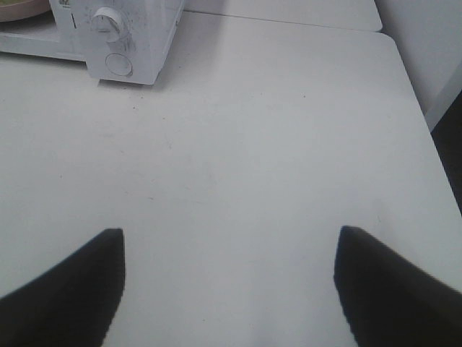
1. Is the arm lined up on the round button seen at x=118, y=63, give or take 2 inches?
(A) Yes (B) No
B
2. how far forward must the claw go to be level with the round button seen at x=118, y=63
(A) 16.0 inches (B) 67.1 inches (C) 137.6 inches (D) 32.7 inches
A
